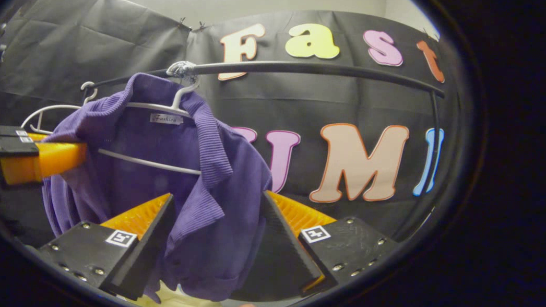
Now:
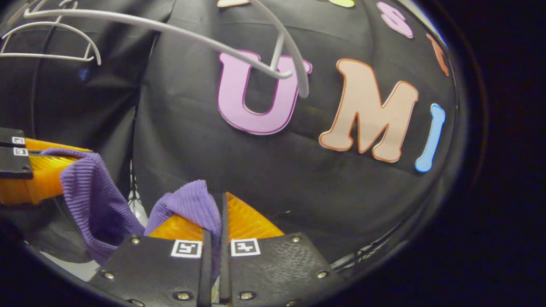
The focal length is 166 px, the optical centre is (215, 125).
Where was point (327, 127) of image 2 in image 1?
[315, 186]
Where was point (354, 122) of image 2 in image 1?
[341, 178]
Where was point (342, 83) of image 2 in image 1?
[326, 148]
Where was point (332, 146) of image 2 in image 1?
[322, 200]
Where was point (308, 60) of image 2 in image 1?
[296, 131]
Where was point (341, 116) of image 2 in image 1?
[327, 176]
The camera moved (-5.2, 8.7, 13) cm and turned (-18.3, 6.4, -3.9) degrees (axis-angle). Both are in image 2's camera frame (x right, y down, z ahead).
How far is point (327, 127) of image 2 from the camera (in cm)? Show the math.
Same point in image 1: (315, 186)
Lens distortion: too large to triangulate
Depth ≈ 40.2 cm
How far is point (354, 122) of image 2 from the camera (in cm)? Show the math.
Same point in image 1: (341, 178)
Lens distortion: too large to triangulate
Depth ≈ 35.7 cm
